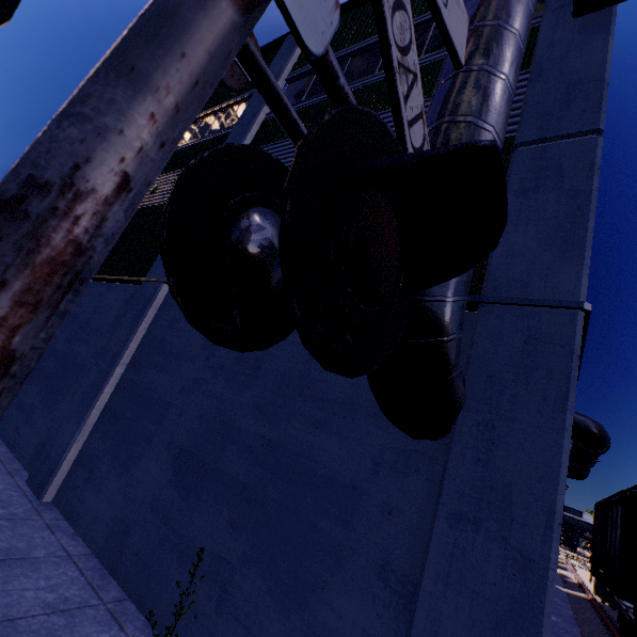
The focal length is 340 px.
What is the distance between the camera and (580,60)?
4817 millimetres

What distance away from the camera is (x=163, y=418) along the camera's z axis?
245 inches

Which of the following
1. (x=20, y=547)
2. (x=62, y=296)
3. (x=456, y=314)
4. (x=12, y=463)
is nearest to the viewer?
(x=62, y=296)

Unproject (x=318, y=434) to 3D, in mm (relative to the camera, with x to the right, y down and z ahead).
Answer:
(1, 1533, 4490)

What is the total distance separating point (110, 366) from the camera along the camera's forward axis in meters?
7.62

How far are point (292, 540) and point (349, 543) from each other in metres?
0.74

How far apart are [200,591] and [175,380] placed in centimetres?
340

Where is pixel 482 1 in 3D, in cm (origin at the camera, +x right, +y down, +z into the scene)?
(212, -409, 437)

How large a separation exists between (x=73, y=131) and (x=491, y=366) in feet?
12.6

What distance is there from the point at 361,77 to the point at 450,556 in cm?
985

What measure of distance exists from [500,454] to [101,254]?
360 cm

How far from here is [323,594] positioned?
11.8 ft

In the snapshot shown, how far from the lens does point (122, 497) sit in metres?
5.84

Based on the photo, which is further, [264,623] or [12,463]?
[12,463]

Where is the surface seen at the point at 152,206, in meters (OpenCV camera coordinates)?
(-5.57, -3.73, 11.49)

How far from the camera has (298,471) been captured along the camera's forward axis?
14.5 feet

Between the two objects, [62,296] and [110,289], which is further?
[110,289]

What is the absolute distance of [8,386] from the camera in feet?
1.74

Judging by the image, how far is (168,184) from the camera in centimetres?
1170

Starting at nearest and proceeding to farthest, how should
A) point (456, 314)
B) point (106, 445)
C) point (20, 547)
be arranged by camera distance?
point (456, 314), point (20, 547), point (106, 445)

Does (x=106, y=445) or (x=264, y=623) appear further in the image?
(x=106, y=445)

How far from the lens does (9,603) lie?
4000 mm

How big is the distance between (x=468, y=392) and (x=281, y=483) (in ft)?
8.62
